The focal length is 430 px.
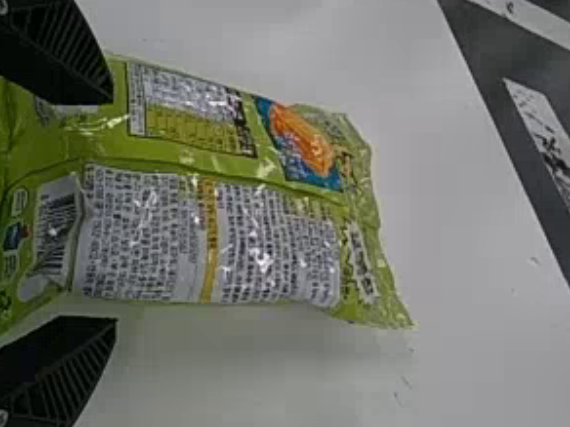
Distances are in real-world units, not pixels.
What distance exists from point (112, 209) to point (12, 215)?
4.4 cm

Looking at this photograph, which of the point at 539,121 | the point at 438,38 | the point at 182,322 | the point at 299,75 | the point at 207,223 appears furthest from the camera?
the point at 539,121

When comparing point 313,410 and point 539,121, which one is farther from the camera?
point 539,121

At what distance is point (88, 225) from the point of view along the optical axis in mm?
163

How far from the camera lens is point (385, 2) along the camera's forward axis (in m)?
0.523

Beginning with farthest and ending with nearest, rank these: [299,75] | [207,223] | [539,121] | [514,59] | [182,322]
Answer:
[514,59] > [539,121] > [299,75] > [182,322] > [207,223]

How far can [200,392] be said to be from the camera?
20.2 cm

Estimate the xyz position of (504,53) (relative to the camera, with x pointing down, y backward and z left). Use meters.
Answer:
(-1.051, -2.807, -1.435)

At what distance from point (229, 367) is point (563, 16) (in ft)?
16.391

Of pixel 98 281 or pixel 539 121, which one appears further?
pixel 539 121

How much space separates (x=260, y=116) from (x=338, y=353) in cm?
14.5

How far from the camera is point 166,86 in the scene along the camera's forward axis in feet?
0.719

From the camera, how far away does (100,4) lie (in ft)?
0.983

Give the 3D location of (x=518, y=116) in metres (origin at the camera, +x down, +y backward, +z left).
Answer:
(-0.549, -2.414, -1.306)

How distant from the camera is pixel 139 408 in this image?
0.613ft

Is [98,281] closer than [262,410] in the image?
Yes

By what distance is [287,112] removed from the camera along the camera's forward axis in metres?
0.265

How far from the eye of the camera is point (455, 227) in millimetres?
358

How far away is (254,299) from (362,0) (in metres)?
0.426

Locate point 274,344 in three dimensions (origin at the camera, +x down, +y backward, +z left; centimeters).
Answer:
(7.1, -23.2, 0.6)

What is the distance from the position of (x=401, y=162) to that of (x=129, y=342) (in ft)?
0.868

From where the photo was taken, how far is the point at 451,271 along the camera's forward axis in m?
0.328

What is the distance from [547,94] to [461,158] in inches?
114.50
